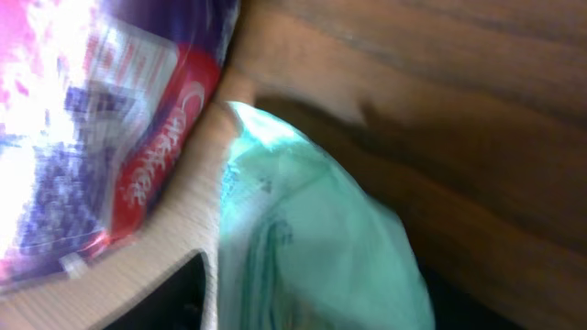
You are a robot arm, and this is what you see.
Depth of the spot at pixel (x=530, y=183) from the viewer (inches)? 3 in
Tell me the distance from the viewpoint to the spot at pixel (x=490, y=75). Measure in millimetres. 80 mm
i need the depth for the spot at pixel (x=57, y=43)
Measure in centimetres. 6 cm
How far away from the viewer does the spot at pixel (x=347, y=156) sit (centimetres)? 10 cm
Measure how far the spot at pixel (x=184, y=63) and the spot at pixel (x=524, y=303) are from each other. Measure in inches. 5 in
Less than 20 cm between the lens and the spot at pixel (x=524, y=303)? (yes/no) Yes
